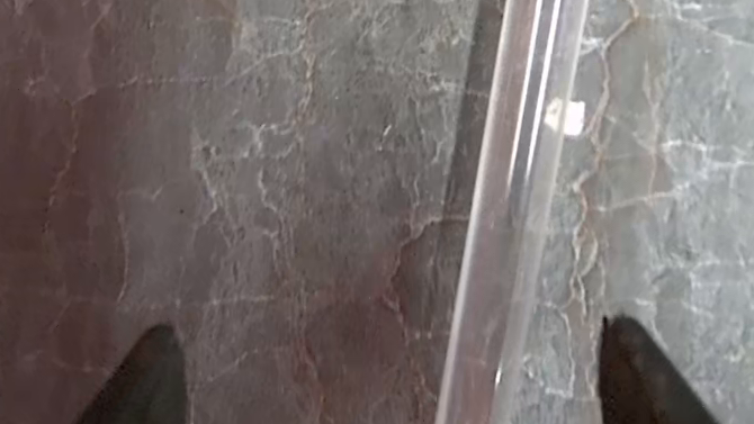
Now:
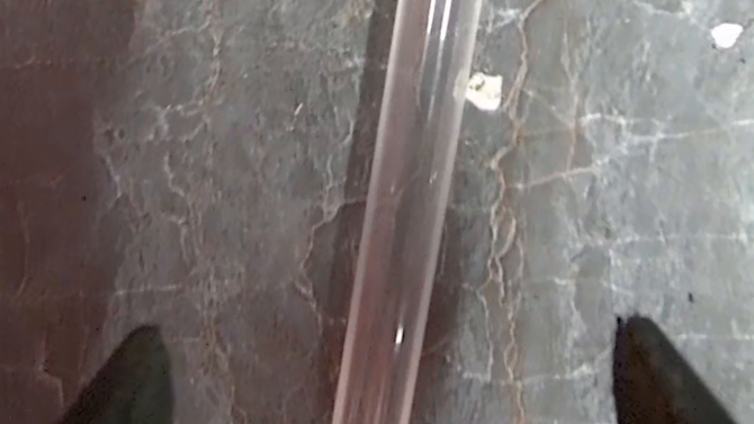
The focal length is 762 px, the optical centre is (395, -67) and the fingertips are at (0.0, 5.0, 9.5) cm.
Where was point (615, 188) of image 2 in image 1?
[695, 212]
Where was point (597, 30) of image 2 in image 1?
[677, 60]
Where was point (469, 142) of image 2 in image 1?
[549, 165]
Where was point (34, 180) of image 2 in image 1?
[134, 193]
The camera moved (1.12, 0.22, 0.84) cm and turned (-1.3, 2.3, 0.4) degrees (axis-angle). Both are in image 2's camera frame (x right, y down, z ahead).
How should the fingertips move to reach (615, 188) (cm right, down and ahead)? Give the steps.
Match in image 1: (695, 212)
Lens distortion: small
With the camera's turn undone = (695, 212) rotated by (1.3, -2.3, -0.4) degrees = (660, 187)
Disparity in x = 660 - 615 = 45 px
Pixels from centre = 660 - 395 = 265 px
Depth = (focal length * move right - pixels from centre * move ahead) / disparity = (762 * 1.12 - 265 * 0.84) / 45 = (853.44 - 222.6) / 45 = 630.84 / 45 = 14.0 cm
Right of the camera ~ 4.0 cm
Down from the camera ~ 4.4 cm
From the fingertips = (right, down, depth) - fingertips = (4.0, 4.4, 14.0) - (0.0, 5.0, 9.5) = (4.0, -0.6, 4.5) cm
Is that point where the fingertips would close? no
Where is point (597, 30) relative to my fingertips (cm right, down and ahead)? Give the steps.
Match in image 1: (677, 60)
Lens distortion: small
With the camera's turn undone = (677, 60) rotated by (1.3, -2.3, -0.4) degrees = (643, 39)
Disparity in x = 643 - 597 = 46 px
Pixels from centre = 643 - 395 = 248 px
Depth = (focal length * move right - pixels from centre * move ahead) / disparity = (762 * 1.12 - 248 * 0.84) / 46 = (853.44 - 208.32) / 46 = 645.12 / 46 = 14.0 cm
Right of the camera = (x - centre x) * depth / focal length = (597 - 395) * 14.0 / 762 = 3.7 cm
Down from the camera = (y - centre y) * depth / focal length = (30 - (-67)) * 14.0 / 762 = 1.8 cm
From the fingertips = (right, down, depth) - fingertips = (3.7, 1.8, 14.0) - (0.0, 5.0, 9.5) = (3.7, -3.2, 4.5) cm
Is that point where the fingertips would close? no
